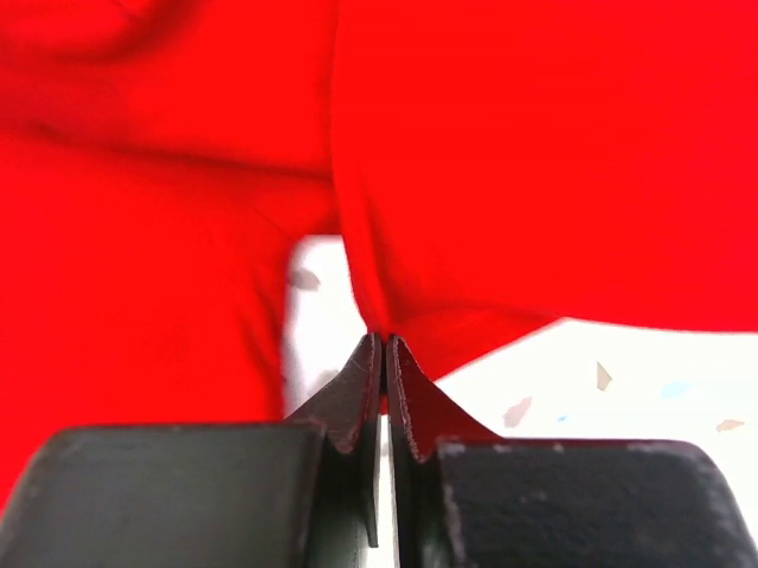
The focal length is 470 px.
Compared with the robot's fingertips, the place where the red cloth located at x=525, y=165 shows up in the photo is higher.
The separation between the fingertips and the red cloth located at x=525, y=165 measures 0.071 m.
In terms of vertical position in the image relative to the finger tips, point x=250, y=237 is further up.
